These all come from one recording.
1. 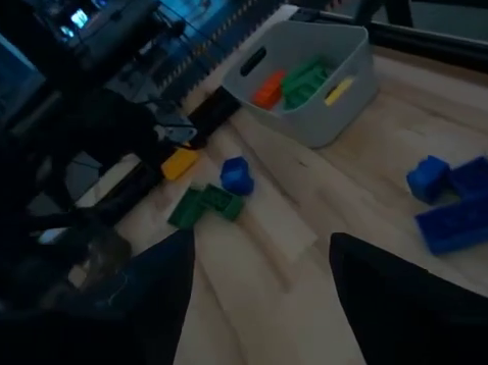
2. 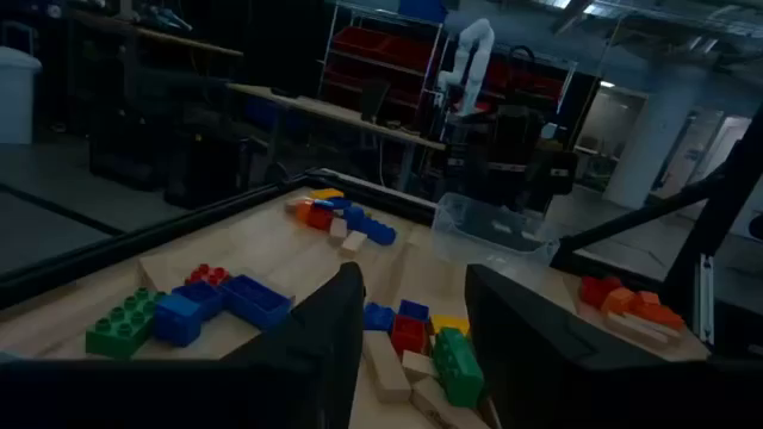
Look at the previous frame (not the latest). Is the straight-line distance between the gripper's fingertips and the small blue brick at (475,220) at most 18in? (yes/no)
yes

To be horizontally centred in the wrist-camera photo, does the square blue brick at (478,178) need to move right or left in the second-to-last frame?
left

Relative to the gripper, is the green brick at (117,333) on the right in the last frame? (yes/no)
no

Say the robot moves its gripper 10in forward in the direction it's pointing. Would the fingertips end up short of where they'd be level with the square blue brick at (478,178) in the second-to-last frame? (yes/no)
no

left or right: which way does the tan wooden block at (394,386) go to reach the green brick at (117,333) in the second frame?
left

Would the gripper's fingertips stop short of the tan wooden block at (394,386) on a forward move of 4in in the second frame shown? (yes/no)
yes

